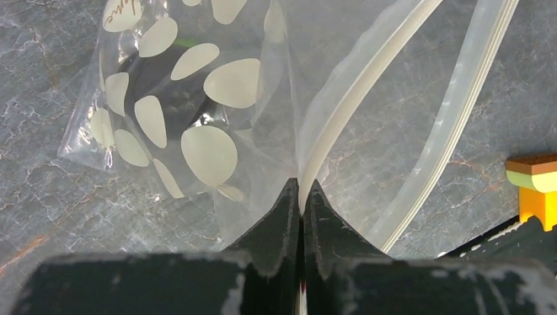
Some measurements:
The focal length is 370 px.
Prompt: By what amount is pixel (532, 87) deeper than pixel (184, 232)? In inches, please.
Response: ~1.9 in

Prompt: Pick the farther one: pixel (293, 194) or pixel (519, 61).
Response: Pixel (519, 61)

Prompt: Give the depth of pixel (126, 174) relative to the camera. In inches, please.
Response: ~11.1 in

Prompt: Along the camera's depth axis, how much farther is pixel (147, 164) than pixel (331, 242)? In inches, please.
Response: ~7.9 in

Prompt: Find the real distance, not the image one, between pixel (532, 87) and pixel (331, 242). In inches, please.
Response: ~14.4 in

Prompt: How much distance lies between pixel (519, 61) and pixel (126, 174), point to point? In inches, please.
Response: ~14.6 in

